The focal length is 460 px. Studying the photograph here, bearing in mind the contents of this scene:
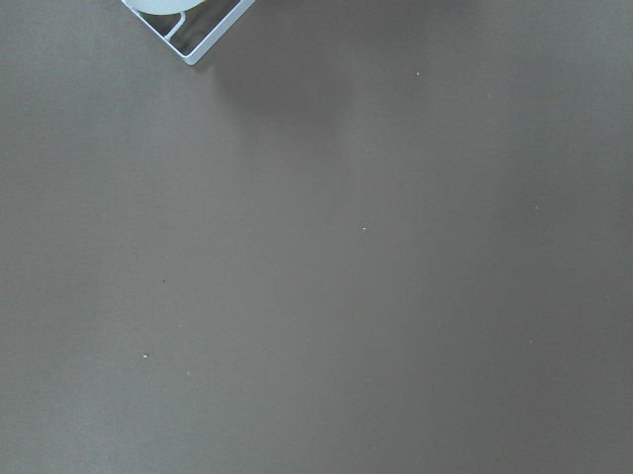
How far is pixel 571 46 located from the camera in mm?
369

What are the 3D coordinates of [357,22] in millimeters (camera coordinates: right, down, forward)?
(33, -179, 377)

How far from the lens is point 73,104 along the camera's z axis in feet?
1.257

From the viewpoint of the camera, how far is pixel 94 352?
1.221 ft

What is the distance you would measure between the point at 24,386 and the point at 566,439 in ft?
1.421

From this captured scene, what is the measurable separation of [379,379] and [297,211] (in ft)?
0.486

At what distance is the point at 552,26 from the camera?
0.370 meters

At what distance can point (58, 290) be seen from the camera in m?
0.376

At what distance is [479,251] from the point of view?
364mm

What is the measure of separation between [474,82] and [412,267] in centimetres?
15.7

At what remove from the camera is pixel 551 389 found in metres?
0.356

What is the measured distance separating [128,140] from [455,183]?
0.269 meters

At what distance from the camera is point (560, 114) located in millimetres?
367

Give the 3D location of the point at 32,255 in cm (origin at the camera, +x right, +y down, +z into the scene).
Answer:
(-23.5, 1.3, 37.8)

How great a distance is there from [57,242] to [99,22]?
188mm

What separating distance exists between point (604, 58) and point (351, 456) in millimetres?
376

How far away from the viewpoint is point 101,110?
38.2 cm

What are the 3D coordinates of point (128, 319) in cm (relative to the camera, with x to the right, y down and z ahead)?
(-15.3, 6.5, 37.2)
